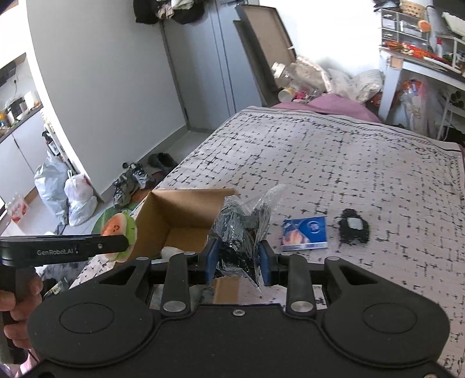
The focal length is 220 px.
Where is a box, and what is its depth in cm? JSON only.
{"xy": [307, 233], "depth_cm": 31.7}
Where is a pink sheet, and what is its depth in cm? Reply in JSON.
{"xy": [328, 104], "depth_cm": 68.2}
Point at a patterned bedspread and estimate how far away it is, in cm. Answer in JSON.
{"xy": [402, 180], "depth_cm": 36.9}
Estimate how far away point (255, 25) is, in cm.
70.4
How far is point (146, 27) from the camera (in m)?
1.093
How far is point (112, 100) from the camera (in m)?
1.117
